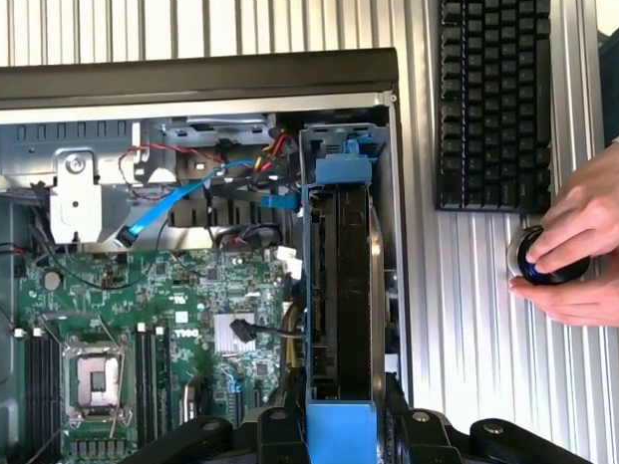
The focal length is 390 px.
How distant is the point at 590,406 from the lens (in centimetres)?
44.5

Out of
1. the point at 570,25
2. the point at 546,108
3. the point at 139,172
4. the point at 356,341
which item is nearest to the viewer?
the point at 356,341

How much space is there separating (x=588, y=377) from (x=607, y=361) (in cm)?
2.8

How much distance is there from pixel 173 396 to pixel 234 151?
0.28m

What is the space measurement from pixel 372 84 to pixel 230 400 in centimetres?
35.3

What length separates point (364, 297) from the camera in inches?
4.67

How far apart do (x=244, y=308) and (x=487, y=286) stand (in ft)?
0.92

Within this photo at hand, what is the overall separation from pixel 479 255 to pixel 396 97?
0.25 m

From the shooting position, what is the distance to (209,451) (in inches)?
3.44

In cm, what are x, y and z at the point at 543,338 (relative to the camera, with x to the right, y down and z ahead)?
(27.1, 12.3, 44.8)

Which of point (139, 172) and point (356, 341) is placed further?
point (139, 172)

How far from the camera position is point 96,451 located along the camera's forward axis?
426mm

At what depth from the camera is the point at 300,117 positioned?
304mm

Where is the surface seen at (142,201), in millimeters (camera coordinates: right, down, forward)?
(-188, -34, 438)

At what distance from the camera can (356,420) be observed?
113 millimetres

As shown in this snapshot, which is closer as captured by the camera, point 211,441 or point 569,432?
point 211,441

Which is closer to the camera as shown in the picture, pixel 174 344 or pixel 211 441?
pixel 211 441

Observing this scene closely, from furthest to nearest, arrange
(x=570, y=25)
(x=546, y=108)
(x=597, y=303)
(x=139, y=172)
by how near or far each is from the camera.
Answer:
(x=570, y=25), (x=546, y=108), (x=597, y=303), (x=139, y=172)

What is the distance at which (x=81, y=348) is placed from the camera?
1.404ft

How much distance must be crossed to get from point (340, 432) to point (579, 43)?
547 mm

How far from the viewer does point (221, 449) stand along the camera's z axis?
0.09 metres

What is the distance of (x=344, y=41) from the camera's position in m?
0.47

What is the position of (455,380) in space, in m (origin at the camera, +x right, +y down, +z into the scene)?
(0.167, 0.171, 0.447)
